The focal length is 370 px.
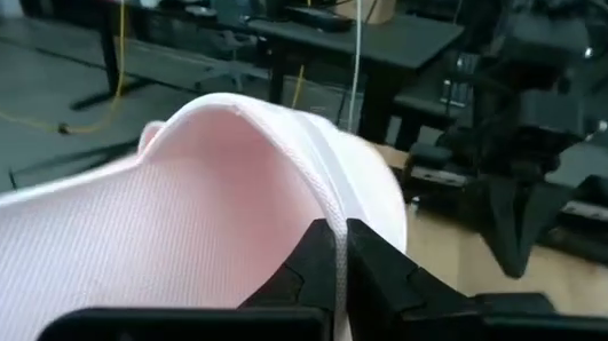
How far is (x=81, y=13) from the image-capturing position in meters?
4.069

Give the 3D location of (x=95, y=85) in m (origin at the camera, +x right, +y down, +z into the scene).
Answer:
(-1.718, -0.702, 2.993)

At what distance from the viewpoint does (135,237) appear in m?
0.147

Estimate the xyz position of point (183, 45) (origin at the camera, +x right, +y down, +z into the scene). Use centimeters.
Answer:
(-117.1, -121.7, 356.8)

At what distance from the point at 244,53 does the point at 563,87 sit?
3212 millimetres

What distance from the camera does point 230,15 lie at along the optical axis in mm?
2016

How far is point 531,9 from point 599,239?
0.416 metres

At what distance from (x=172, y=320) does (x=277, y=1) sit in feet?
3.538

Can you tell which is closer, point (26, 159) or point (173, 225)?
point (173, 225)

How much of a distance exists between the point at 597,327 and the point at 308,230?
0.068 meters

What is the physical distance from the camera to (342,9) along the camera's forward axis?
1020 mm

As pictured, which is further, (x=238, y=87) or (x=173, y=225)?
(x=238, y=87)

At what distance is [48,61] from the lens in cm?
333.3

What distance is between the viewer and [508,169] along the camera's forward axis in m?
0.327

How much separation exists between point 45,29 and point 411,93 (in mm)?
4760

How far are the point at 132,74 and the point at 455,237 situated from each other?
3.335 metres

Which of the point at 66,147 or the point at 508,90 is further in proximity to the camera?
the point at 66,147

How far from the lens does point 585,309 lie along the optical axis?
468 mm

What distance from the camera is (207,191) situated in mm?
159

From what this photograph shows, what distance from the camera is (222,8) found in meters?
2.098

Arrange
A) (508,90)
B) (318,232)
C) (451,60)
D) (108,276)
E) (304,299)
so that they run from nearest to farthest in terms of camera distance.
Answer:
(304,299) → (318,232) → (108,276) → (508,90) → (451,60)

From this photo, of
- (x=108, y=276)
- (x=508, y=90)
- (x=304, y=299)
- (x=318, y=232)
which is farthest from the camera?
(x=508, y=90)

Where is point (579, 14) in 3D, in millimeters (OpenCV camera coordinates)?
(236, -134, 321)
